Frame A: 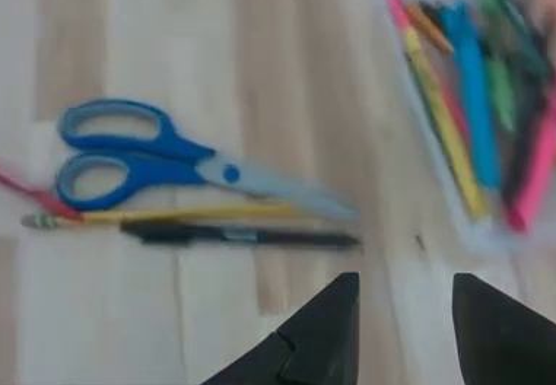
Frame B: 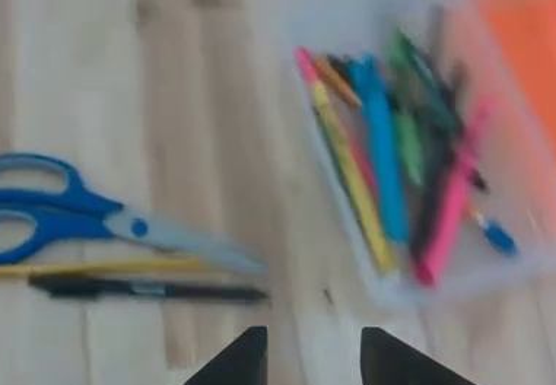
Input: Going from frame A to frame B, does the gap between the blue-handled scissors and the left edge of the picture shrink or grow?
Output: Shrink
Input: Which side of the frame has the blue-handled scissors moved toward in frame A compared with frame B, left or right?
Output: Right
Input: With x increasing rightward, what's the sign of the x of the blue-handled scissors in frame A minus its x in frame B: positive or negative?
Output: Positive
